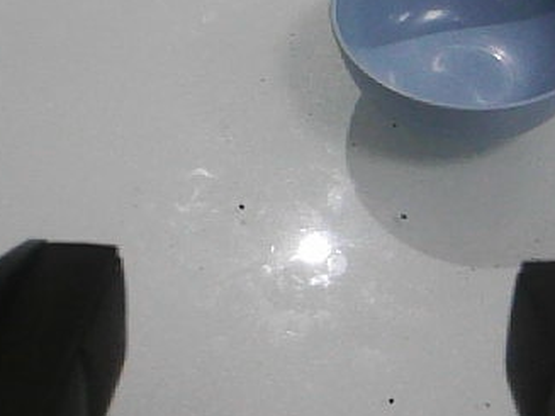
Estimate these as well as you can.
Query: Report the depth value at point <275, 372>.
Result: The camera is 35.4 centimetres from point <275, 372>.
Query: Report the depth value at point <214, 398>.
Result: The camera is 35.1 centimetres from point <214, 398>.
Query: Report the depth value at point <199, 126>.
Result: The camera is 43.5 centimetres from point <199, 126>.
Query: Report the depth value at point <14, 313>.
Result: The camera is 10.0 centimetres from point <14, 313>.
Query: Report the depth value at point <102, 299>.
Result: The camera is 10.4 centimetres from point <102, 299>.
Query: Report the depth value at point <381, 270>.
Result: The camera is 37.5 centimetres from point <381, 270>.
